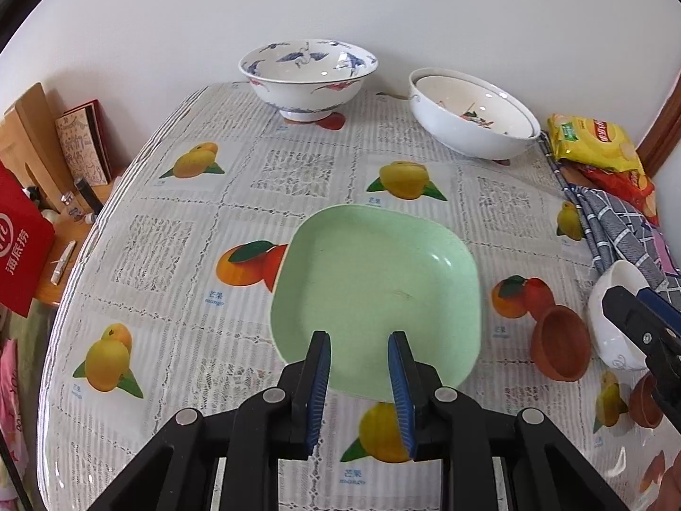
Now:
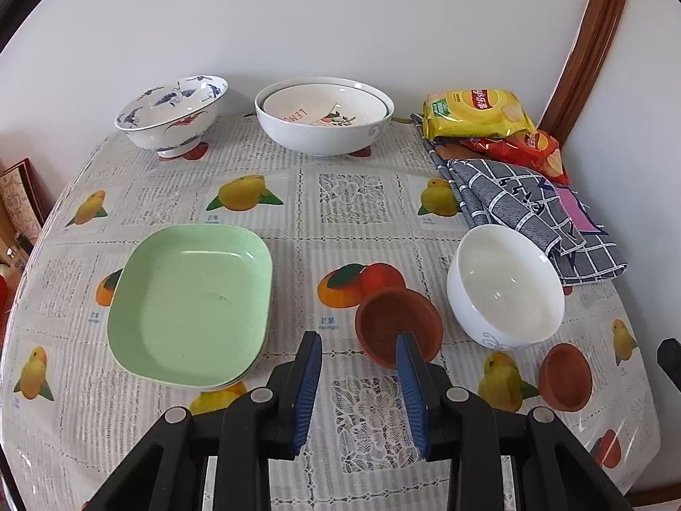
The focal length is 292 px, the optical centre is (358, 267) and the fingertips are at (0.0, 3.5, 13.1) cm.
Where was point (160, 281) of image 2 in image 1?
[327, 267]
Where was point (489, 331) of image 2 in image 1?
[624, 354]
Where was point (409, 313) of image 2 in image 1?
[569, 332]
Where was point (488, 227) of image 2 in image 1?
[623, 264]
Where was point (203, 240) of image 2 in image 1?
[383, 227]
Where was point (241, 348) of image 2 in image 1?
[440, 357]
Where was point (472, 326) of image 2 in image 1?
[609, 348]
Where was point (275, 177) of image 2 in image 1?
[435, 170]
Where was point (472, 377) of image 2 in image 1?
[593, 392]
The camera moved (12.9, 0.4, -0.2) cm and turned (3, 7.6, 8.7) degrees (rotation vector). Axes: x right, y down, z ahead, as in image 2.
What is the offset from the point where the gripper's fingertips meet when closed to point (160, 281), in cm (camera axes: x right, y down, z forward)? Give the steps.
Same point in image 1: (327, 267)
Lens distortion: too large to triangulate
Depth by eye ≈ 22.3 cm
Right of the camera ≈ -18.2 cm
Down from the camera ≈ 1.3 cm
From the fingertips = (right, down, depth) - fingertips = (-18.2, 1.3, 22.3) - (0.0, 3.5, 13.1) = (-18.2, -2.2, 9.2) cm
If I closed now, would that point be between the fingertips? no
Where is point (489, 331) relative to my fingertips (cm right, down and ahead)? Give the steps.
Same point in image 1: (624, 354)
Lens distortion: too large to triangulate
Depth by eye ≈ 20.3 cm
Right of the camera ≈ 10.0 cm
Down from the camera ≈ 4.9 cm
From the fingertips = (right, down, depth) - fingertips = (10.0, 4.9, 20.3) - (0.0, 3.5, 13.1) = (10.0, 1.4, 7.2) cm
If I closed now, would that point be between the fingertips? no
